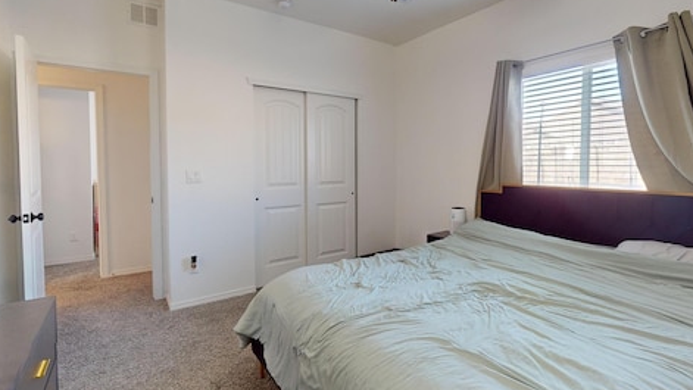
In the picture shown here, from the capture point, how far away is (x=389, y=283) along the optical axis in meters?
1.94

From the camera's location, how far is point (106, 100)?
419 centimetres

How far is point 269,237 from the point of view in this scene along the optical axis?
12.5 ft

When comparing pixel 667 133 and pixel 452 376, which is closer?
pixel 452 376

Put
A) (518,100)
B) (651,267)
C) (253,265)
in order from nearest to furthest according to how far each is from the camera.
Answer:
(651,267) < (518,100) < (253,265)

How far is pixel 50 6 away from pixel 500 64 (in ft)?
11.8

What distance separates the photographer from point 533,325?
4.49 ft

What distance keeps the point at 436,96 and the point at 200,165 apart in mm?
2393

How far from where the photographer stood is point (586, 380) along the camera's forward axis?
1005 mm

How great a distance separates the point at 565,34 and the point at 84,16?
3.81 metres

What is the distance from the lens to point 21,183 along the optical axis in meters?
2.45

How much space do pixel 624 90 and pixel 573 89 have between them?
42 centimetres

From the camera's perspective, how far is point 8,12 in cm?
281

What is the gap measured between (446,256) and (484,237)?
17.3 inches

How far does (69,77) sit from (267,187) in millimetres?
2448

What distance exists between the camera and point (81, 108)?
4.91 m

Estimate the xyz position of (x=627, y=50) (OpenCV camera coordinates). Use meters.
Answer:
(1.84, -0.94, 2.05)

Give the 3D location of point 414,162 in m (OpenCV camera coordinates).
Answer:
(0.82, -0.39, 4.12)

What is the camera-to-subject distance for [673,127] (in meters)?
1.88

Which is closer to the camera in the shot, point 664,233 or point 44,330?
point 44,330

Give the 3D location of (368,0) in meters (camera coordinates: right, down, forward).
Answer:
(0.22, -1.73, 3.08)

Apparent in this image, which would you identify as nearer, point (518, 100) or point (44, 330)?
point (44, 330)

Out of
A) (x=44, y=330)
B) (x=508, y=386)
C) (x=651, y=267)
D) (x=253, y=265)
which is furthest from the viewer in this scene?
(x=253, y=265)
